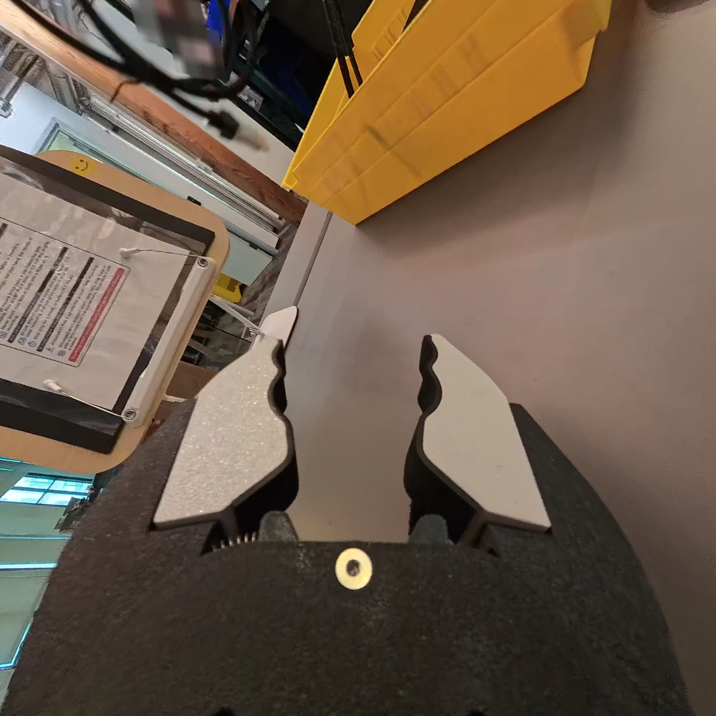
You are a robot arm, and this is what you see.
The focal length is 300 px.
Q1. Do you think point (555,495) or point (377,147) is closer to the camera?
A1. point (555,495)

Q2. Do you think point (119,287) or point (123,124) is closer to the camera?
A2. point (119,287)

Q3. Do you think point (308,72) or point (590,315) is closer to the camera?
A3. point (590,315)

